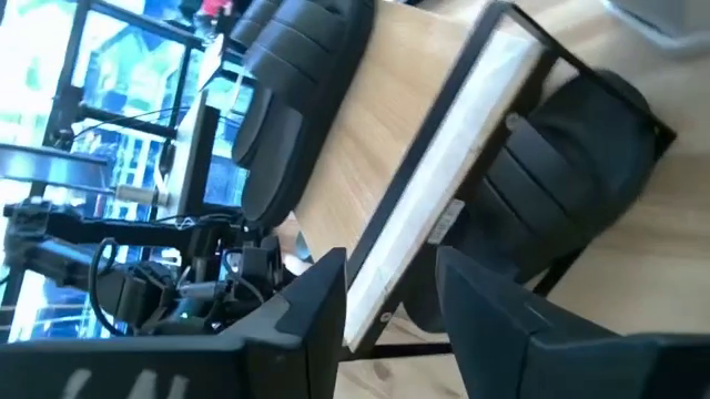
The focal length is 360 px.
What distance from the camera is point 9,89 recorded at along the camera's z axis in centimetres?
261.1

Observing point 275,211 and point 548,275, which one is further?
point 275,211

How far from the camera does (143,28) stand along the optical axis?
2.950 meters

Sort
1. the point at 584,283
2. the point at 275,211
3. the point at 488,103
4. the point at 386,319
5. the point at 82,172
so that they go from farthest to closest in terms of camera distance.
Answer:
the point at 82,172 > the point at 275,211 > the point at 584,283 > the point at 386,319 > the point at 488,103

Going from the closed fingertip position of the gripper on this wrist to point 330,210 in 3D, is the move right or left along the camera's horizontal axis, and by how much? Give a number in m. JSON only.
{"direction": "left", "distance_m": 0.038}

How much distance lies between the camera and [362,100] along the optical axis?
0.294 metres

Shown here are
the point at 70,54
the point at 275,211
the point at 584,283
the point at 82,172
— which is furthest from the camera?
the point at 70,54

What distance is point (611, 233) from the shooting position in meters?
0.250

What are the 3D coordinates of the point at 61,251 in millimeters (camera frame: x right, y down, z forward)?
(-398, 65, 471)

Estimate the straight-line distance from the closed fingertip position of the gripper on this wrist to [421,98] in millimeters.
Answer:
154

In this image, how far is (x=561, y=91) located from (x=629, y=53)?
5.2 cm

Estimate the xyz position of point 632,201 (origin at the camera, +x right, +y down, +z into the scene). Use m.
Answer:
(0.185, 0.000, 0.244)

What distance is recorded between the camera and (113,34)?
286.3 centimetres

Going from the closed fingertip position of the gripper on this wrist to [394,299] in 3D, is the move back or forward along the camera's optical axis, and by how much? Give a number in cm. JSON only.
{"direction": "forward", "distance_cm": 9.6}

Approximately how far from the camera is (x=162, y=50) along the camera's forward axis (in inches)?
118.52

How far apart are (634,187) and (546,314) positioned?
0.235 metres

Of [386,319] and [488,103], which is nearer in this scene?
[488,103]

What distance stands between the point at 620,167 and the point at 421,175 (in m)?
0.143

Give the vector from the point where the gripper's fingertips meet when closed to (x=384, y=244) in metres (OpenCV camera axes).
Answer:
(0.002, 0.006, 0.100)

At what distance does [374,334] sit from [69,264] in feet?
1.494

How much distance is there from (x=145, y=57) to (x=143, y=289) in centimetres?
326.4

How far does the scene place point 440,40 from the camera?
0.743 feet

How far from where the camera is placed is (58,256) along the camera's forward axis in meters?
0.466

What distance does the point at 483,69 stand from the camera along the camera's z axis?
175 mm

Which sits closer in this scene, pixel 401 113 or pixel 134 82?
pixel 401 113

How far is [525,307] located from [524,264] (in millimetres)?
219

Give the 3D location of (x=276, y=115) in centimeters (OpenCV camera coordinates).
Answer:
(-8.8, -8.8, 36.8)
